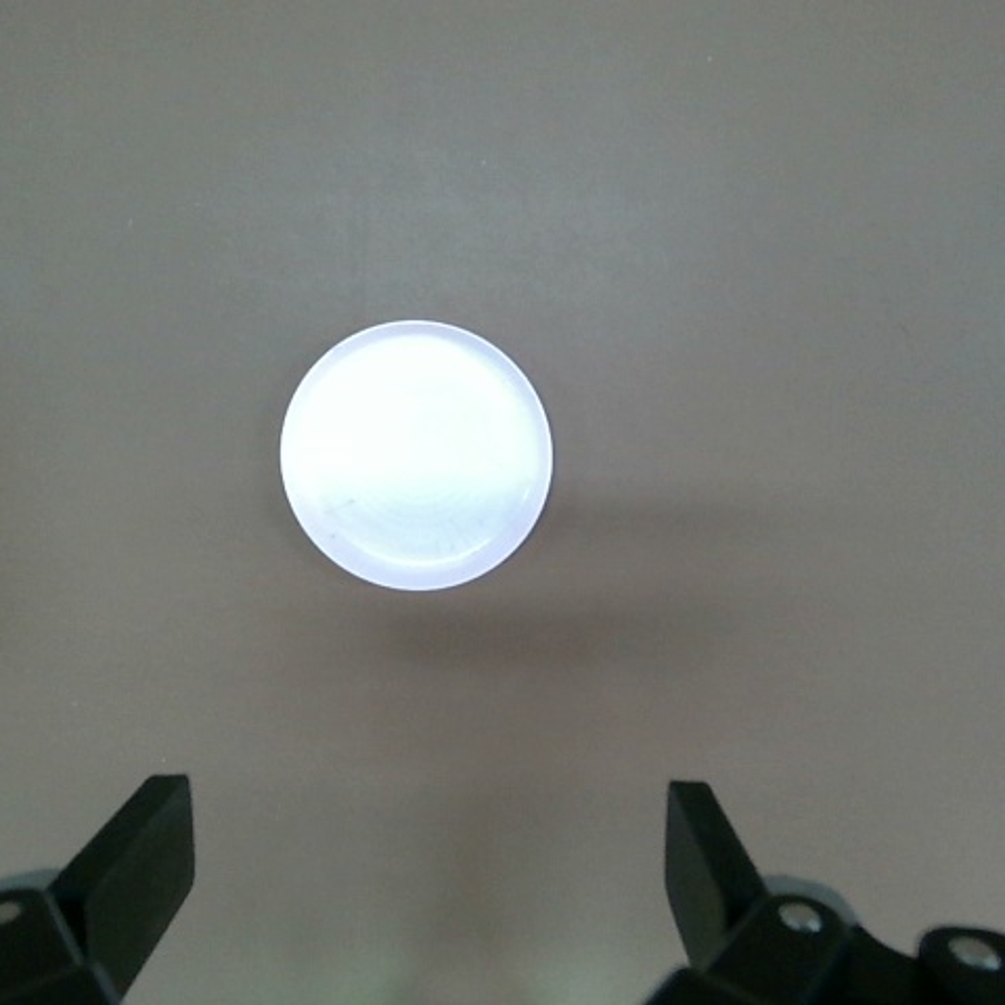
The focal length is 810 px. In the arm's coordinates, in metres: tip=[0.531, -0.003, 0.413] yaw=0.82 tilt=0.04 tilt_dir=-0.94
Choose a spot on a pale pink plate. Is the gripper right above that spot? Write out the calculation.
Pale pink plate: at (417, 453)
Going straight down, the gripper lands at: (474, 498)
Error right in the image ≈ -0.038 m
Error up in the image ≈ 0.032 m
Image right, in the arm's axes = (cos(yaw), sin(yaw)) = (cos(0.82), sin(0.82)) = (0.682, 0.731)
Image up, in the arm's axes = (-sin(yaw), cos(yaw)) = (-0.731, 0.682)
Move = error right * image right + error up * image up = -0.038 * (0.682, 0.731) + 0.032 * (-0.731, 0.682) = (-0.049, -0.006) m
Goal = tip + move = (0.531, -0.003) + (-0.049, -0.006) = (0.482, -0.009) m
Distance to move = sqrt((-0.049)^2 + (-0.006)^2) = 0.049 m
Lined up (within 0.02 m)? 0.049 >= 0.02, so no
